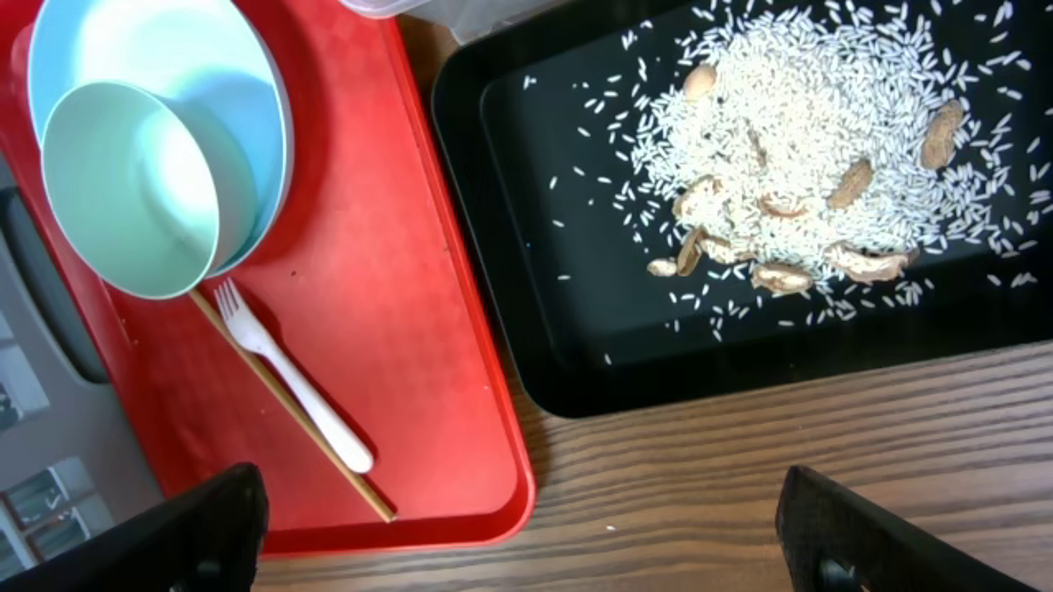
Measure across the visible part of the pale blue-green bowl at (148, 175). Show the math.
True size ≈ 12.1 cm
Edges: (41, 149), (244, 239)
Size in the image = √((244 − 41)² + (239 − 149)²) = 222 px
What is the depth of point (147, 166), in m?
0.339
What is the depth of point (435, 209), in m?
0.302
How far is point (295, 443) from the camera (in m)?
0.376
